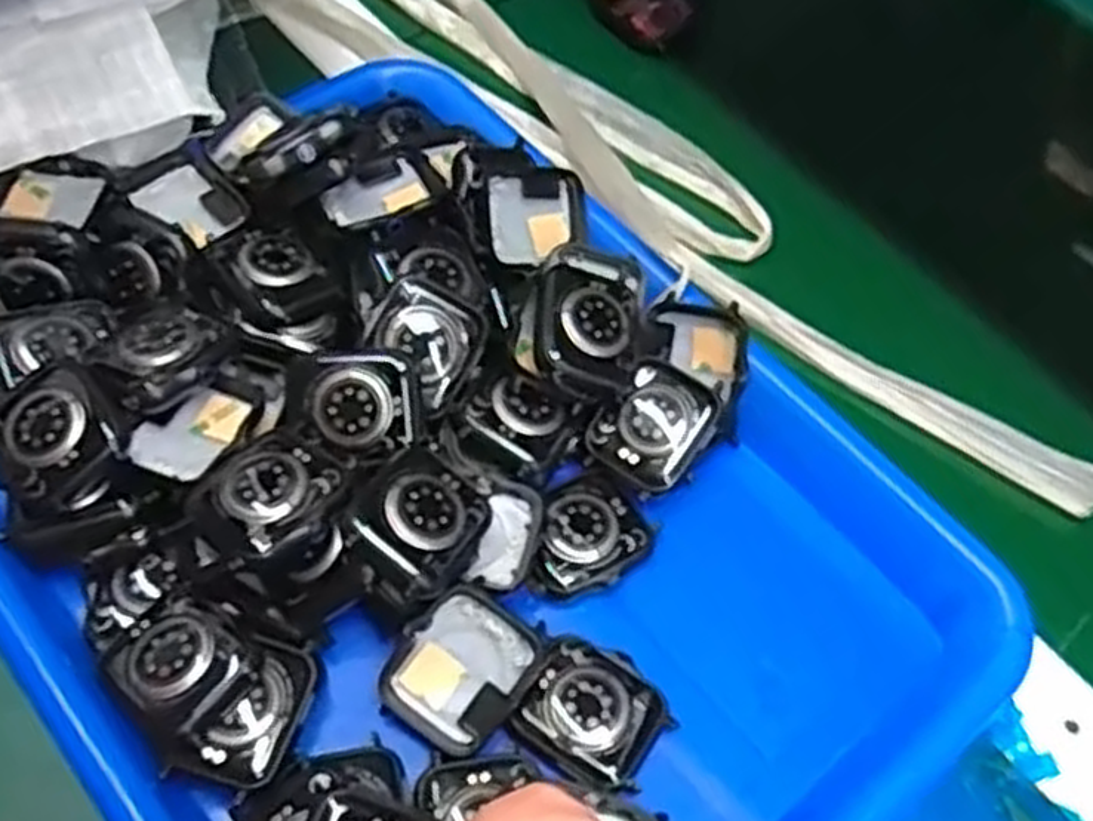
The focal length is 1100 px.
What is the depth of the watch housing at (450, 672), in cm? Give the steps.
Edges: (504, 608), (412, 730)
Actual size ≈ 4.6 cm
Size in the image = √((504 − 412)² + (730 − 608)²) = 153 px
Distance from the camera = focal length × actual size / size in the image = 1100 × 4.6 / 153 = 33.1 cm
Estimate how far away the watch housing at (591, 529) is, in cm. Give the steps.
Edges: (587, 473), (587, 592)
Actual size ≈ 3.9 cm
Size in the image = 592 − 473 = 119 px
Distance from the camera = focal length × actual size / size in the image = 1100 × 3.9 / 119 = 36.1 cm
